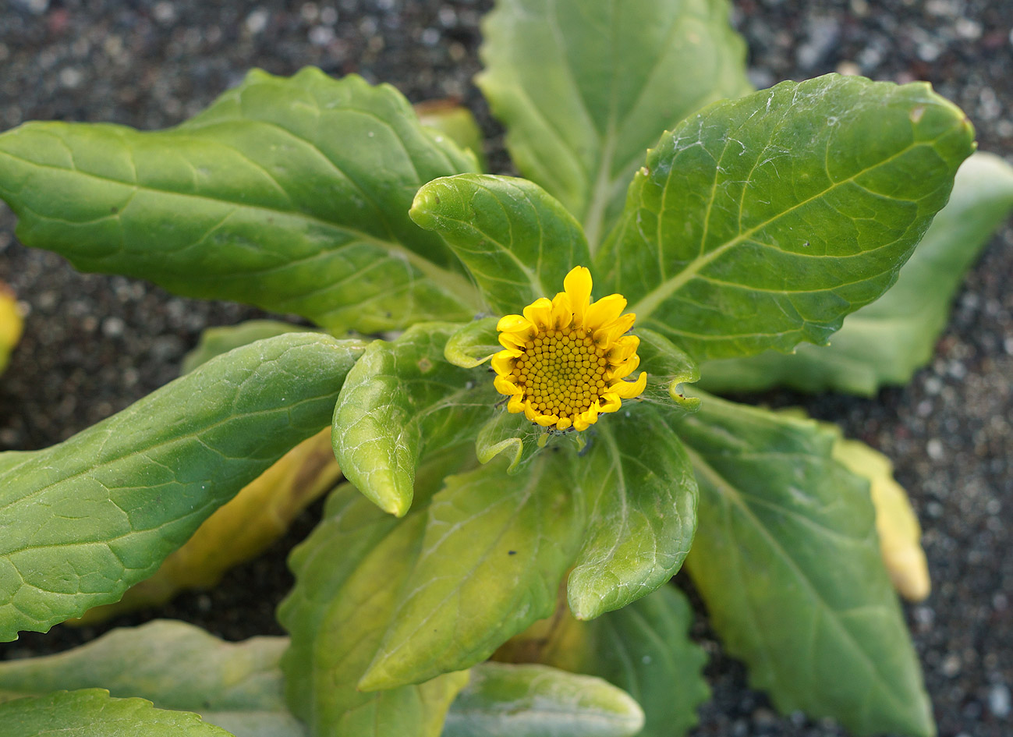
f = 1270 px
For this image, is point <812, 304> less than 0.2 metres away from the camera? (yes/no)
No

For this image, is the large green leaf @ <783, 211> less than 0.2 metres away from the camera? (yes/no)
No

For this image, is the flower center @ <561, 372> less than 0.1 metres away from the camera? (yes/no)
No

